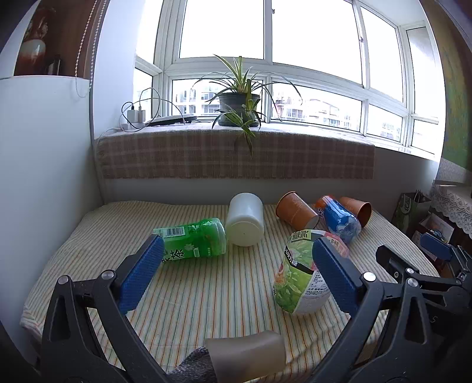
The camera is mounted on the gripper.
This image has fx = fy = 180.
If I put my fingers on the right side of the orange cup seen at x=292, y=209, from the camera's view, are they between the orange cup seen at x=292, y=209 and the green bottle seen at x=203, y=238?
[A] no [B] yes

[A]

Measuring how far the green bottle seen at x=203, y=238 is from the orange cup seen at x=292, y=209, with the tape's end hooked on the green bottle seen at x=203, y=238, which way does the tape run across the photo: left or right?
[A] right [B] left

[A]

